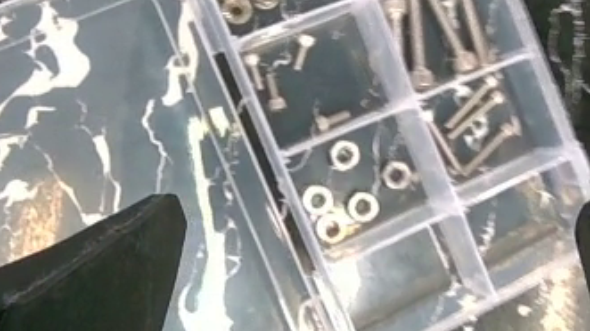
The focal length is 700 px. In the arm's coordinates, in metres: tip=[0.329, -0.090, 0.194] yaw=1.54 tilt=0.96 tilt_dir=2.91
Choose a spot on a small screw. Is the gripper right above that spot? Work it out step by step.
Small screw: pixel (305, 41)
Spot straight below the gripper: (285, 196)
Gap right in the image ≈ 0.013 m
Gap up in the image ≈ 0.073 m
Image right, in the arm's axes = (cos(yaw), sin(yaw)) = (cos(1.54), sin(1.54)) = (0.031, 1.000)
Image up, in the arm's axes = (-sin(yaw), cos(yaw)) = (-1.000, 0.031)
Move = gap right · image right + gap up · image up = 0.013 · (0.031, 1.000) + 0.073 · (-1.000, 0.031) = (-0.073, 0.015) m
New position = tip + move = (0.329, -0.090) + (-0.073, 0.015) = (0.256, -0.075) m
Length of the move = √((-0.073)² + 0.015²) = 0.075 m
Lined up (within 0.02 m)? 0.075 ≥ 0.02, so no
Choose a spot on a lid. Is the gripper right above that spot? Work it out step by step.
Lid: pixel (32, 116)
Spot straight below the gripper: (285, 196)
Gap right in the image ≈ -0.105 m
Gap up in the image ≈ 0.034 m
Image right, in the arm's axes = (cos(yaw), sin(yaw)) = (cos(1.54), sin(1.54)) = (0.031, 1.000)
Image up, in the arm's axes = (-sin(yaw), cos(yaw)) = (-1.000, 0.031)
Move = gap right · image right + gap up · image up = -0.105 · (0.031, 1.000) + 0.034 · (-1.000, 0.031) = (-0.037, -0.104) m
New position = tip + move = (0.329, -0.090) + (-0.037, -0.104) = (0.292, -0.194) m
Length of the move = √((-0.037)² + (-0.104)²) = 0.110 m
Lined up (within 0.02 m)? 0.110 ≥ 0.02, so no
